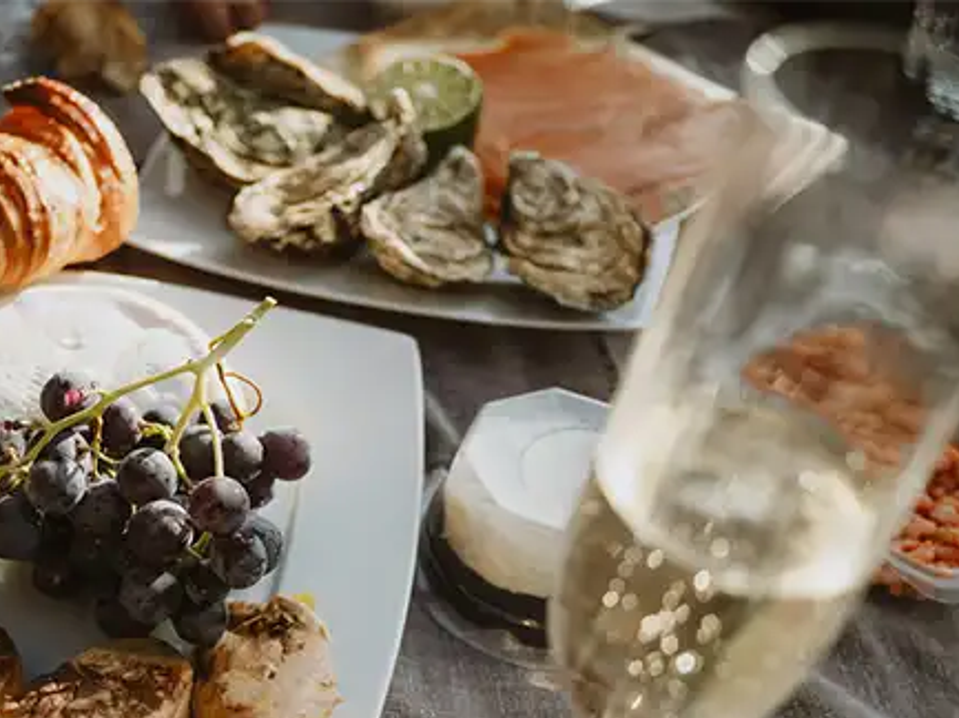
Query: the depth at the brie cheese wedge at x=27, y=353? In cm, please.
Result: 83.2
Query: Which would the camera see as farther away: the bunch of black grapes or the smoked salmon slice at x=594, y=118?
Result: smoked salmon slice
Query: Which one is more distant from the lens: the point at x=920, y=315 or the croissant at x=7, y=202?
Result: croissant at x=7, y=202
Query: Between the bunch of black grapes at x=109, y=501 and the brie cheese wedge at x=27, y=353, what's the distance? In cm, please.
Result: 12.8
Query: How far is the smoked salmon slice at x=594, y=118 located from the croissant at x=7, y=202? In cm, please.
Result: 34.2
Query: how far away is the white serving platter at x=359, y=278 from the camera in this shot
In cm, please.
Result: 93.7
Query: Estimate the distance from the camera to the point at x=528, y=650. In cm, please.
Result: 78.7
